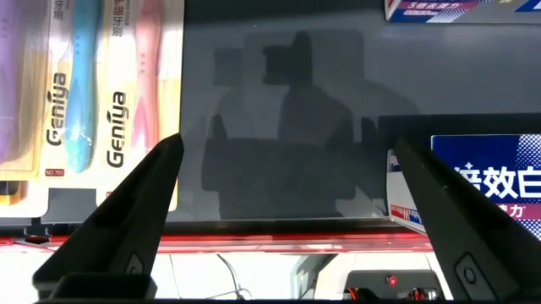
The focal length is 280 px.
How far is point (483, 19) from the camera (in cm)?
16.7
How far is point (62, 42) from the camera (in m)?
0.191
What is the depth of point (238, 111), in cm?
18.2
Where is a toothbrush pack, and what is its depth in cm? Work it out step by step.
Position in the image: (84, 100)
Endpoints: (46, 91), (99, 94)
Size in pixels = sqrt((99 - 46)^2 + (94 - 91)^2) = 53 px
Physical size: about 3.8 cm
Distance = focal length * physical size / size in pixels = 280 * 3.8 / 53 = 20.1 cm
